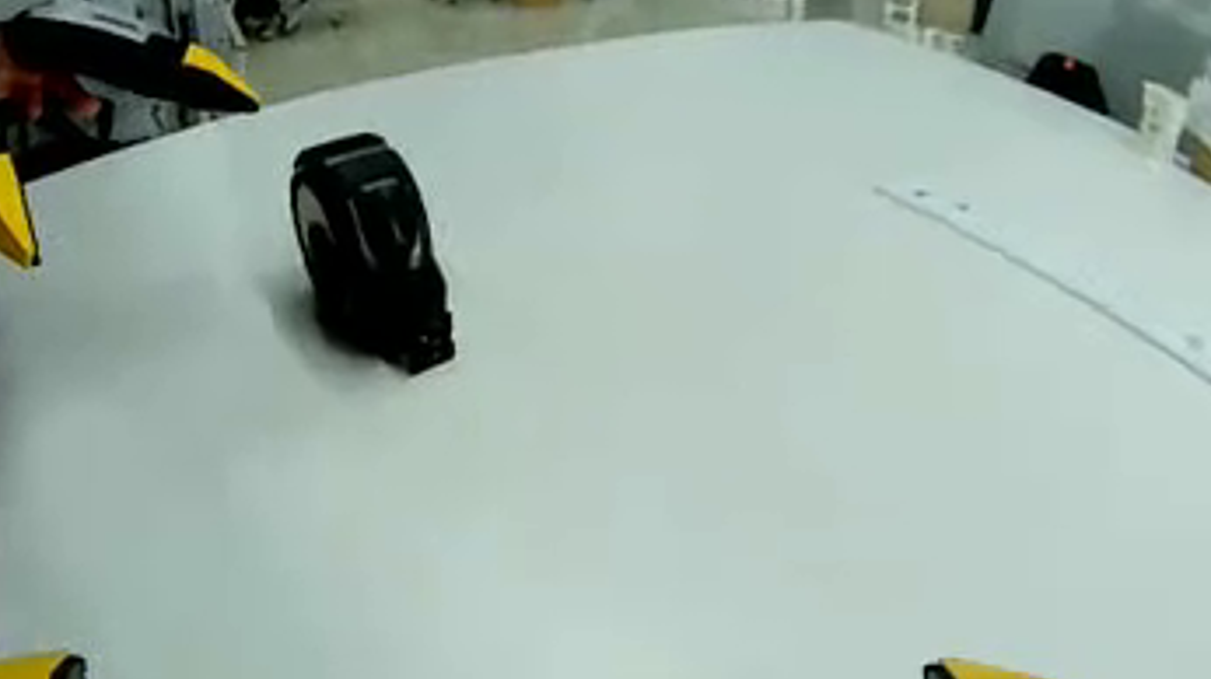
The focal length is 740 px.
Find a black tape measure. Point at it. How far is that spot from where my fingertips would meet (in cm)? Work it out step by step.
Where the fingertips would meet: pixel (526, 645), depth ≈ 12.5 cm
Black tape measure: pixel (362, 215), depth ≈ 30.4 cm
Forward = object depth − fingertip depth = 30.4 − 12.5 = 17.9 cm
Right of the fingertips ≈ -6.3 cm
Down from the fingertips ≈ -10.0 cm
Straight-line distance = √(forward² + right² + down²) = √(17.9² + (-6.3)² + (-10.0)²) = 21.4 cm
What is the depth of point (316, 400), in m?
0.305
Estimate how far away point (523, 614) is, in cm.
21.7
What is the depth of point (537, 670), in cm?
20.0
